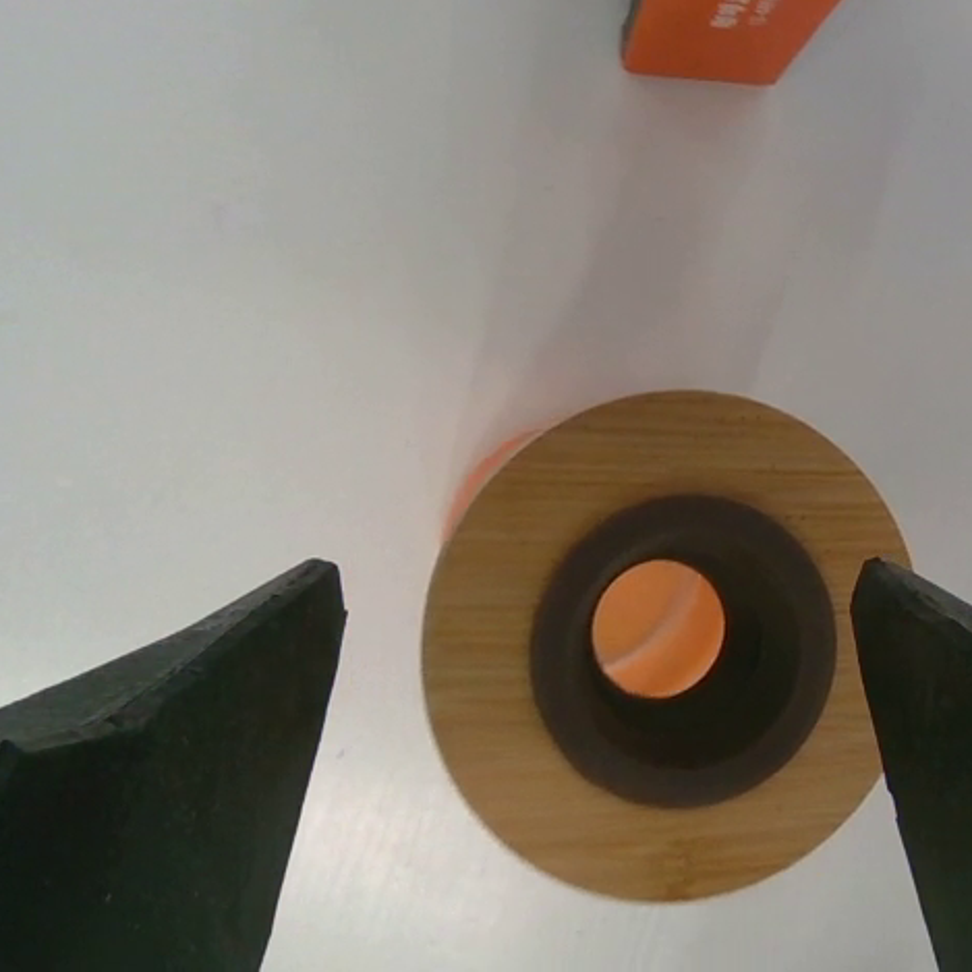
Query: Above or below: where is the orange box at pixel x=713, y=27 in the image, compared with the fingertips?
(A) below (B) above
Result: B
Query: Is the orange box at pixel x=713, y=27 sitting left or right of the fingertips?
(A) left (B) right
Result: B
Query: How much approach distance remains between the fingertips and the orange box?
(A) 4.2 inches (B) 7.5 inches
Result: B
